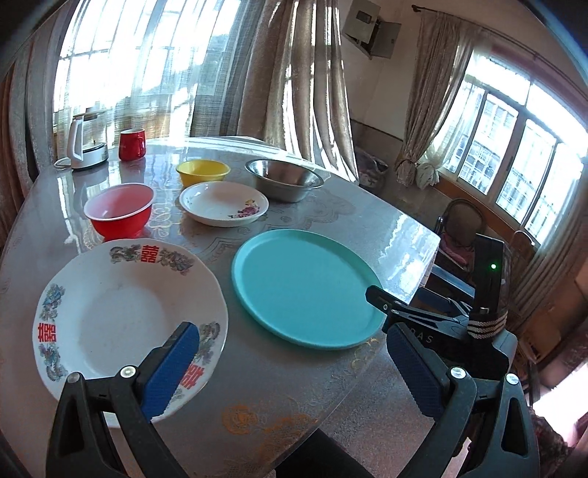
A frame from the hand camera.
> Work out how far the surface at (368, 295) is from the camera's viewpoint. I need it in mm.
219 millimeters
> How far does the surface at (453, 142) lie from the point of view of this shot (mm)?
1548 millimeters
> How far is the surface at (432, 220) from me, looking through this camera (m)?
1.94 meters
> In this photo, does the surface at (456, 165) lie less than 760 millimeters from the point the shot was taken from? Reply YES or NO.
NO
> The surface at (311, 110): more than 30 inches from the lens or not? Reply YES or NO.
YES
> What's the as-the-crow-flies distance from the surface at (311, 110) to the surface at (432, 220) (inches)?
65 inches
